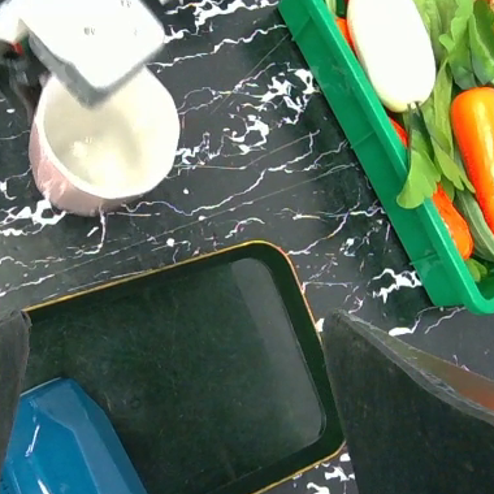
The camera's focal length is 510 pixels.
Which way should the cup slide to reach the nearer side edge of the photo, left or right? left
Is the cup's pixel x-coordinate greater than half the image width? no
